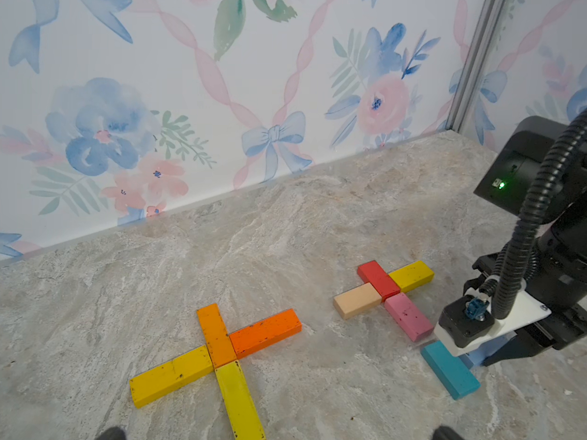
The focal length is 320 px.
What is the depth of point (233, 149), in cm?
61.3
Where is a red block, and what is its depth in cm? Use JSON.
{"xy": [377, 278], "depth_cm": 45.0}
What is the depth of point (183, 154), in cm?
57.6
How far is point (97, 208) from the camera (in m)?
0.56
